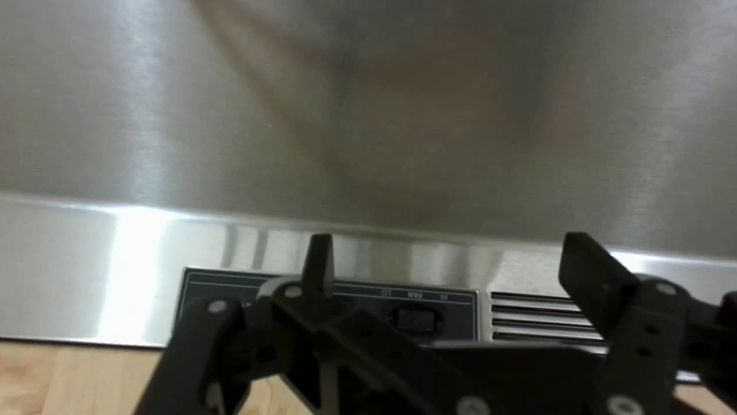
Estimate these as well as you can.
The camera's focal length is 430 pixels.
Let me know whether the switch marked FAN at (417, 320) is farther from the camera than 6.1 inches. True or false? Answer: True.
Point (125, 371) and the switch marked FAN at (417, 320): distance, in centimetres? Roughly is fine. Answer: 13
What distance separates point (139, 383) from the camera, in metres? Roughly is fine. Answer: 0.19
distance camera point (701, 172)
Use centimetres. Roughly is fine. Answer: 18
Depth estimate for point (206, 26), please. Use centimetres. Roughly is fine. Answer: 13
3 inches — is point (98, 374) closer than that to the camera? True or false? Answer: False.
